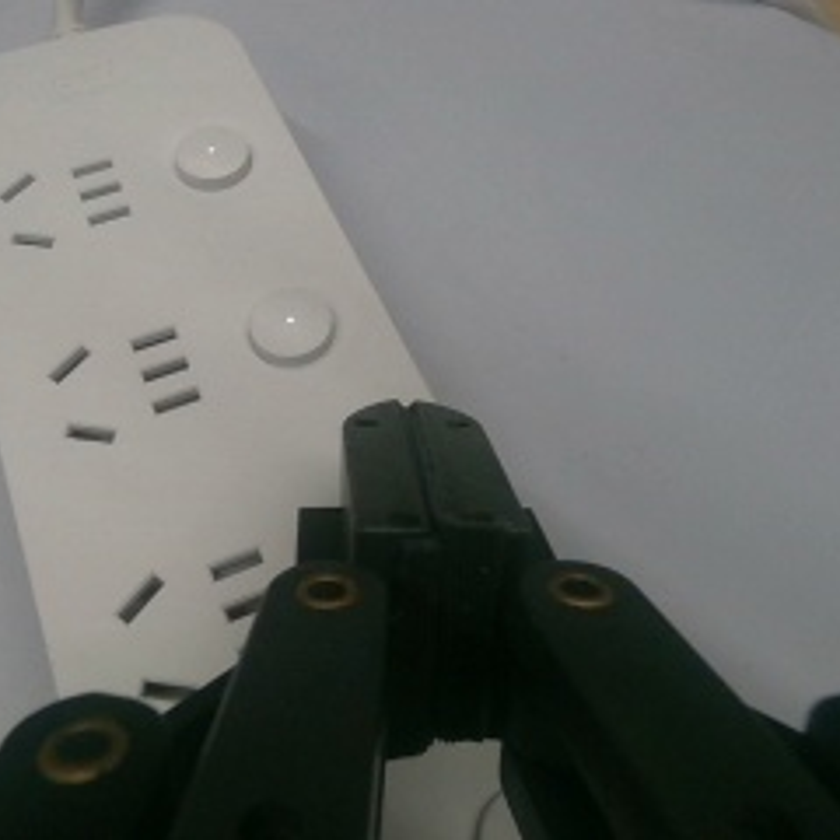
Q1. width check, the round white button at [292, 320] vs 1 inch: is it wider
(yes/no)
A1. no

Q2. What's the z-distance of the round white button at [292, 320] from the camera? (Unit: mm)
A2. 129 millimetres

